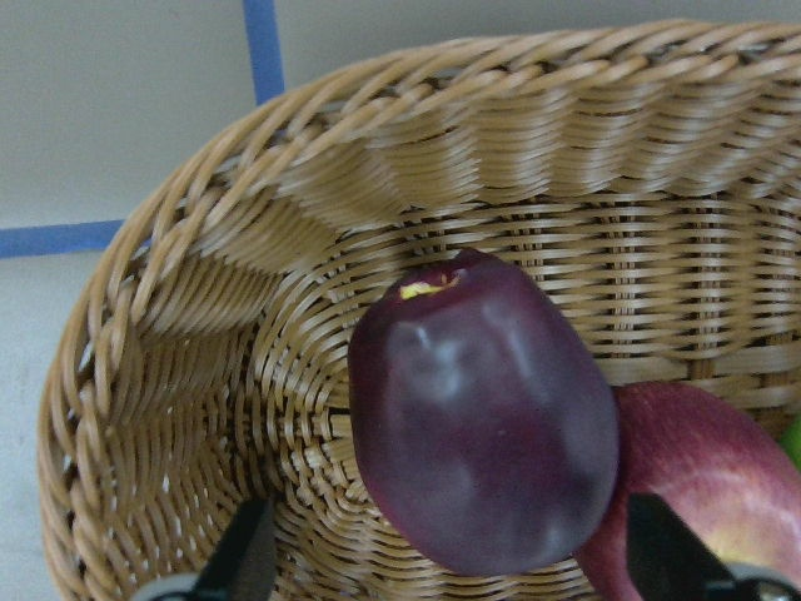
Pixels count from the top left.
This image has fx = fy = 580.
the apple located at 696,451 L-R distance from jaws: 7.5 cm to the right
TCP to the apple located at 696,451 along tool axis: 1.4 cm
